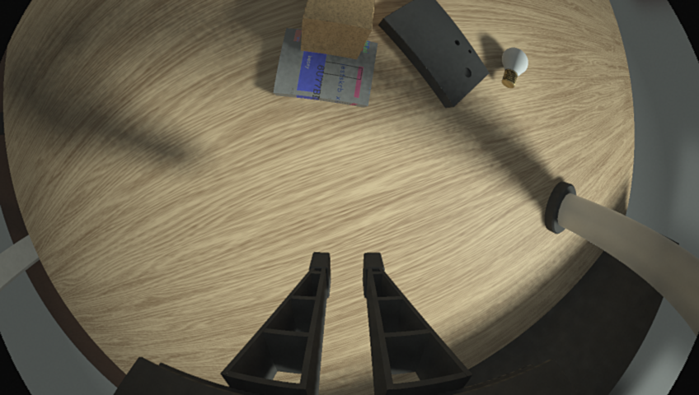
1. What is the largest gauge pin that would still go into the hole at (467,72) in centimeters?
1.1 centimeters
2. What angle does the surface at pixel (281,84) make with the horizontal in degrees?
0°
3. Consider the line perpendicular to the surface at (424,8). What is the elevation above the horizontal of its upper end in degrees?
90°
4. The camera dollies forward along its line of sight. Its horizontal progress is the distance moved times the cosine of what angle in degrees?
71°
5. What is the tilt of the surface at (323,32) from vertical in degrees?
13°
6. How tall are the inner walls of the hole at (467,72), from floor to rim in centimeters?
0.3 centimeters
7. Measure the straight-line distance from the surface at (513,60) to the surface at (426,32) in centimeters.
11.1 centimeters
